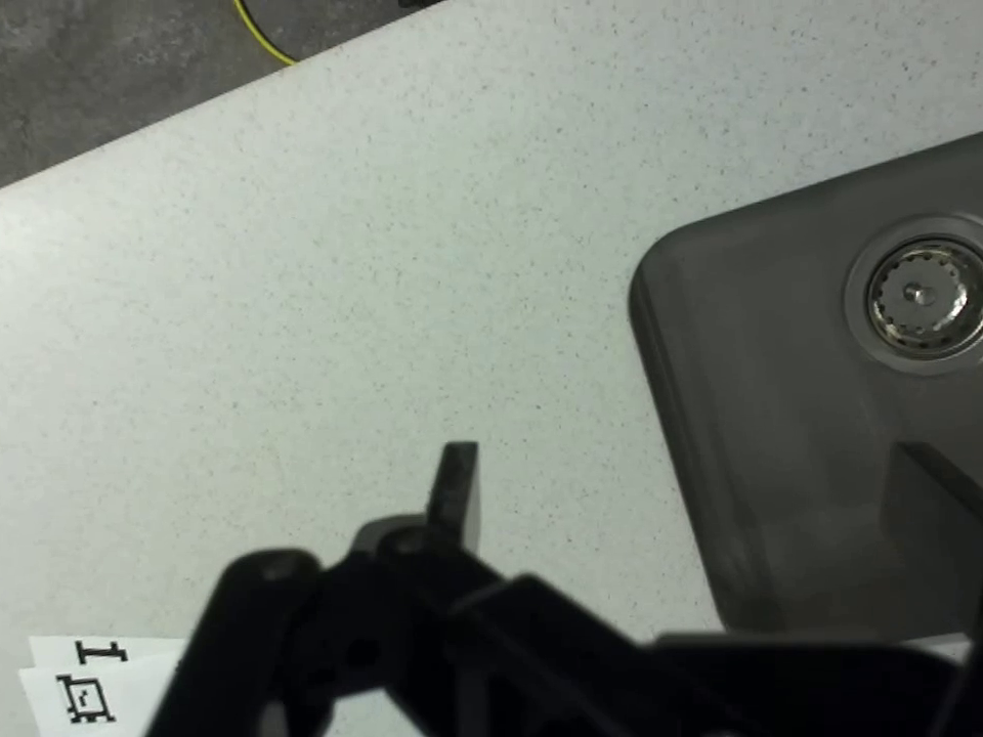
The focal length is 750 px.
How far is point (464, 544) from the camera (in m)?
0.13
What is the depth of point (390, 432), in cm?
46.0
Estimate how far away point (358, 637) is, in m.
0.11
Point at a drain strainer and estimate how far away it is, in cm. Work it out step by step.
Pixel: (936, 279)
Edges: (934, 215), (934, 373)
Size in pixels = 373 - 215 = 158 px
Real size ≈ 11.3 cm
Distance = focal length * real size / size in pixels = 750 * 11.3 / 158 = 53.6 cm
